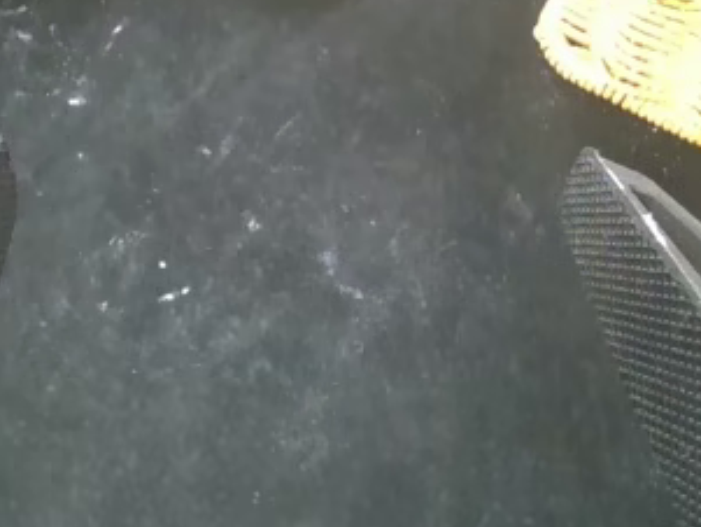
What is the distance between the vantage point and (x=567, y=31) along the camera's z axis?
259 millimetres

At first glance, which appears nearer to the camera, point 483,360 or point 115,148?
point 483,360

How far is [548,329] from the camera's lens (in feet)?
0.759

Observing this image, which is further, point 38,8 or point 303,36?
point 38,8

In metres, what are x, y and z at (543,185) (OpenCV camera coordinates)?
(0.060, -0.025, 0.250)

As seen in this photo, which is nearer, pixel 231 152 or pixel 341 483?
pixel 341 483

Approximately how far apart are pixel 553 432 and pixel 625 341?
0.111 meters

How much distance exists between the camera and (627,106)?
10.05 inches

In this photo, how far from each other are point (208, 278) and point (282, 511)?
78 millimetres

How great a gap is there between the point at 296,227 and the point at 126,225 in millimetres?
64

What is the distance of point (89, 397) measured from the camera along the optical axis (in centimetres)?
24.3

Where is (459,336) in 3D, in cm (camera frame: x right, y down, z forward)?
(3.1, 2.1, 23.4)

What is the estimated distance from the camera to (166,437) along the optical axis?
0.769 feet

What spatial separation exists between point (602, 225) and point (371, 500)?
4.97 inches

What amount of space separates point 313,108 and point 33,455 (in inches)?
6.04

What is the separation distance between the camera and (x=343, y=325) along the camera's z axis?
241mm

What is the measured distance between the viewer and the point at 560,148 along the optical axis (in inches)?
10.00

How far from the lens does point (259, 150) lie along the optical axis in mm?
271

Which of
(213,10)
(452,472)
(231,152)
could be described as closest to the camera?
(452,472)

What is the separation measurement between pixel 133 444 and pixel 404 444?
83 mm

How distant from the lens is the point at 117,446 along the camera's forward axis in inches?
9.26

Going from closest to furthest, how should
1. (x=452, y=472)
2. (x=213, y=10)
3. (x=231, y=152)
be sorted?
(x=452, y=472)
(x=231, y=152)
(x=213, y=10)

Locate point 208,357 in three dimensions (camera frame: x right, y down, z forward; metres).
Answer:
(-0.046, 0.030, 0.242)
